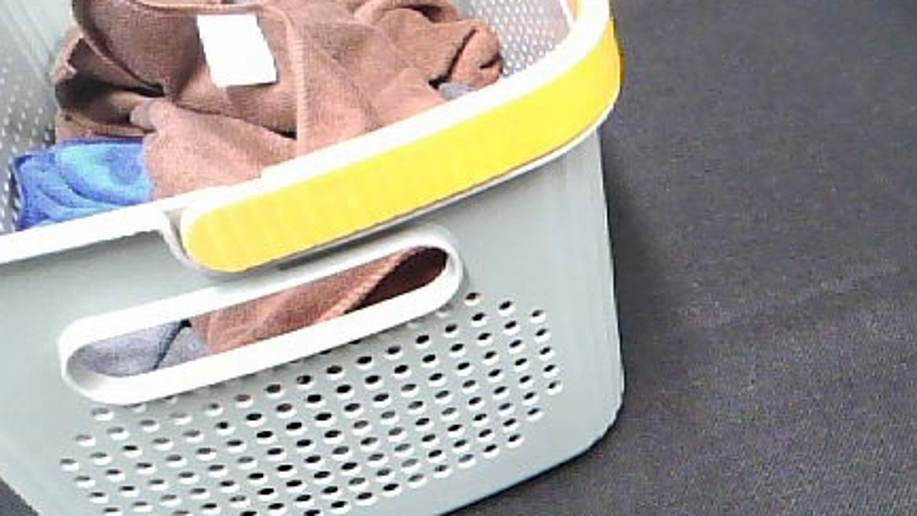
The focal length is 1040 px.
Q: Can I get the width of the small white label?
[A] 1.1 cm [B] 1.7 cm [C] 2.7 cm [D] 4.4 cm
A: C
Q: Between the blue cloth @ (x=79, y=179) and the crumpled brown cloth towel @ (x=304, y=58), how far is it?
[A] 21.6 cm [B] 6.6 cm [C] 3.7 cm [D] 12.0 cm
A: D
